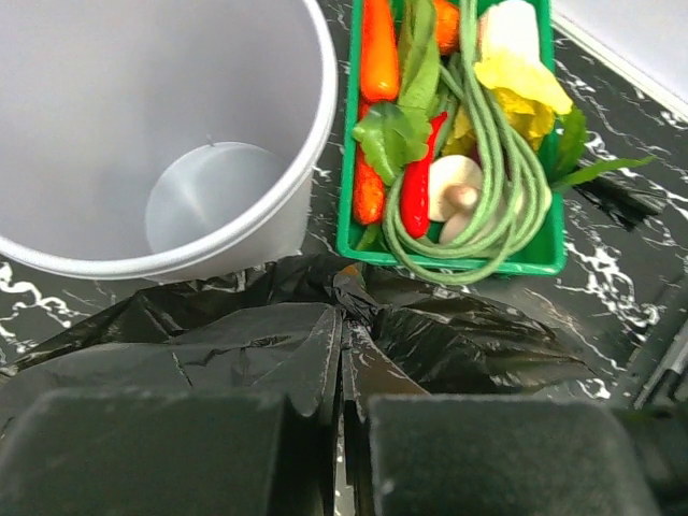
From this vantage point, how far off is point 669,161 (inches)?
21.7 inches

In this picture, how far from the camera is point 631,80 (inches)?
22.7 inches

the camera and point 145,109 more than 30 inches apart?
no

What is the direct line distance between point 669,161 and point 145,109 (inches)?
25.5 inches

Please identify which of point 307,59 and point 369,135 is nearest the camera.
point 307,59

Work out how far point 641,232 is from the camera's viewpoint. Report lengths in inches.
20.8 inches

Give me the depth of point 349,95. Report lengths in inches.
18.8 inches

